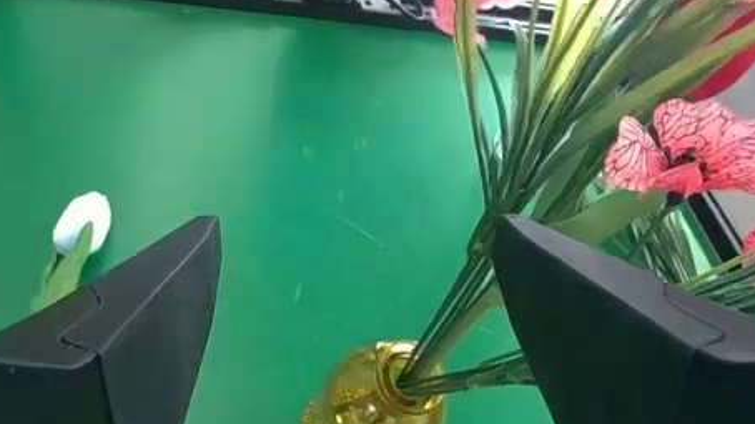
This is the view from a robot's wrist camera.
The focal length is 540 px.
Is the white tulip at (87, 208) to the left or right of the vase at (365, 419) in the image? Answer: left
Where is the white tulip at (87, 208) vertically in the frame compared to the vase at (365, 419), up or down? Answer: up
